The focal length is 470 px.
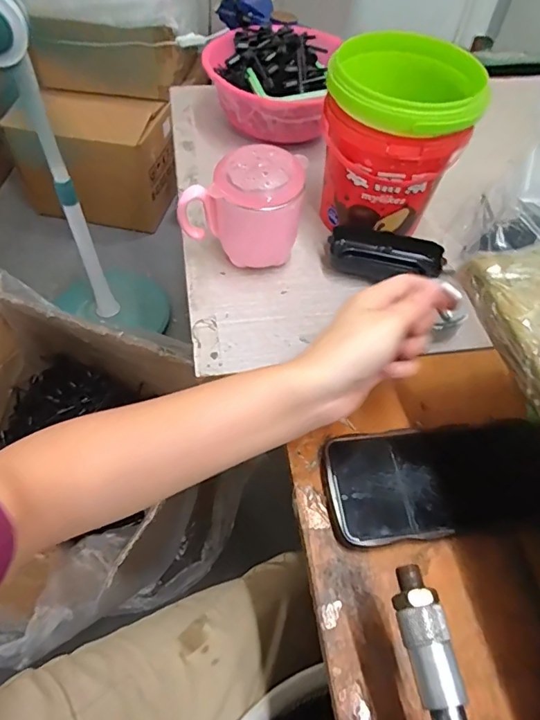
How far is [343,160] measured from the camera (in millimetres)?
435

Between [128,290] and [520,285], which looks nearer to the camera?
[520,285]

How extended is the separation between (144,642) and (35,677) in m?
0.088

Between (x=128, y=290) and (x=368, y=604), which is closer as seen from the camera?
(x=368, y=604)

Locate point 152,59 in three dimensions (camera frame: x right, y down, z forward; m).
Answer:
(-0.343, -0.878, 1.376)

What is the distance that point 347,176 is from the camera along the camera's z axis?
1.439ft

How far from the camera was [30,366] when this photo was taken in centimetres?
94.5

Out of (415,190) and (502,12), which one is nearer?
(415,190)

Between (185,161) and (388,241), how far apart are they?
266 mm

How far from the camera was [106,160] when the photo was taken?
1.309 m

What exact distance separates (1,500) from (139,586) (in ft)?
1.346

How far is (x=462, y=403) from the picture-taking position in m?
0.383

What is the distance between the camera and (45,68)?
1315 mm

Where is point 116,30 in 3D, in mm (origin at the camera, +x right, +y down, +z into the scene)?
(-430, -922, 1317)

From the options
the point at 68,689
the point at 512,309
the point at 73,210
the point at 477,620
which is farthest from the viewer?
the point at 73,210

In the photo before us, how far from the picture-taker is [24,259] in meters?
1.525

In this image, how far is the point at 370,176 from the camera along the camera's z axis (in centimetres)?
42.3

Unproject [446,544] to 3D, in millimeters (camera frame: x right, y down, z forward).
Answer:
(121, 127, 323)

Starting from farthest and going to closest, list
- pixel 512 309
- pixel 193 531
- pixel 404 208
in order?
pixel 193 531
pixel 404 208
pixel 512 309

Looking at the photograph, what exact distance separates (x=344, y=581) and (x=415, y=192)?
338mm

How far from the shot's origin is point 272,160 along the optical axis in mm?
404

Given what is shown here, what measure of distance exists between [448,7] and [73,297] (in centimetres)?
198.9
